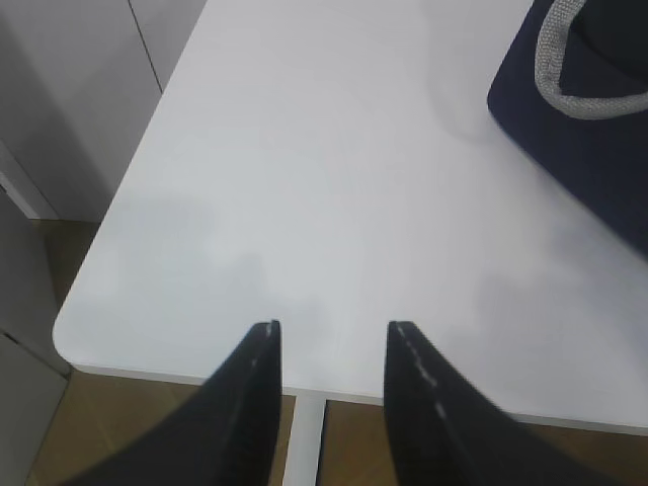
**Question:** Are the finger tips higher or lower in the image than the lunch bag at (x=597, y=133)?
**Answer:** lower

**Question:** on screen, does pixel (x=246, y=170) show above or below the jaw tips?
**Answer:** above

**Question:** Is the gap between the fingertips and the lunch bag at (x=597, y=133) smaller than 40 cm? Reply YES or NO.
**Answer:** YES

